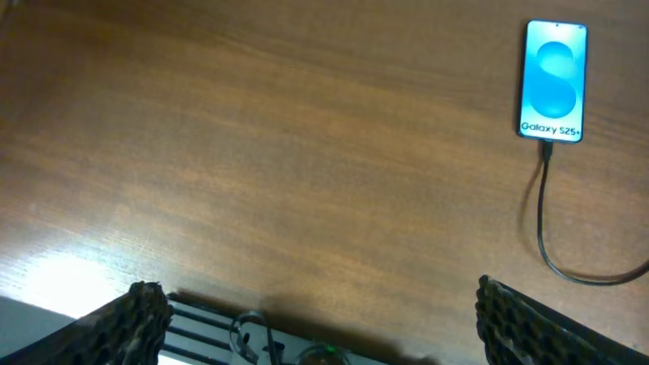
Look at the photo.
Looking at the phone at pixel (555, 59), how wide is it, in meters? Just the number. 0.075
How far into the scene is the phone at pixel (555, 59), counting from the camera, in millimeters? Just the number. 412
